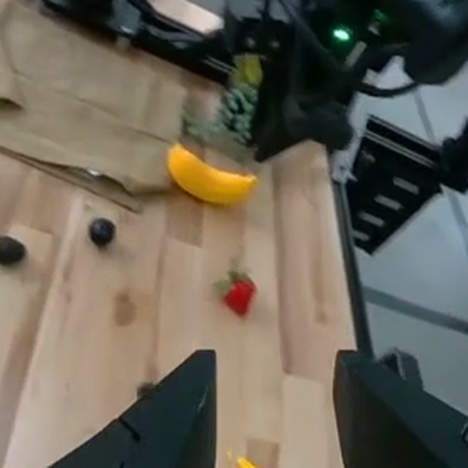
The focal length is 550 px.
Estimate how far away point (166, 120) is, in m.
0.653
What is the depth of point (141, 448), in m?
0.066
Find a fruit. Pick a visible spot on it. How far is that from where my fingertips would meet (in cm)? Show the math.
Where the fingertips would meet: at (285, 379), depth ≈ 11.0 cm
Fruit: at (218, 186), depth ≈ 59.3 cm
Ahead = object depth - fingertip depth = 59.3 - 11.0 = 48.3 cm
Right of the fingertips ≈ -2.8 cm
Down from the fingertips ≈ -12.4 cm
Total distance = √(ahead² + right² + down²) = √(48.3² + (-2.8)² + (-12.4)²) = 49.9 cm
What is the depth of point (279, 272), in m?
0.605
